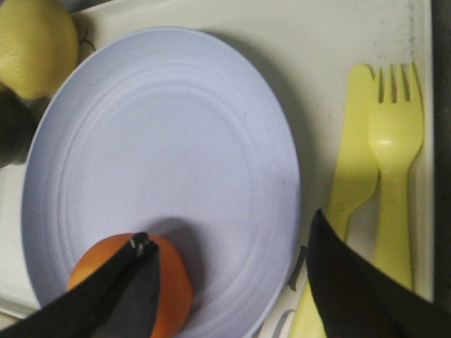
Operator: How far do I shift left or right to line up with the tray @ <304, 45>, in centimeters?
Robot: right 4.4 centimeters
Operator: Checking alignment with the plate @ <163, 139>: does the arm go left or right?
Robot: left
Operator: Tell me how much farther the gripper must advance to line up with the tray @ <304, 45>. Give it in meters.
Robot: approximately 0.119 meters
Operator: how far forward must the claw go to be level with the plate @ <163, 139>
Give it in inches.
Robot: approximately 5.4 inches
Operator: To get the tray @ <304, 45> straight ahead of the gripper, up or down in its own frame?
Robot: up
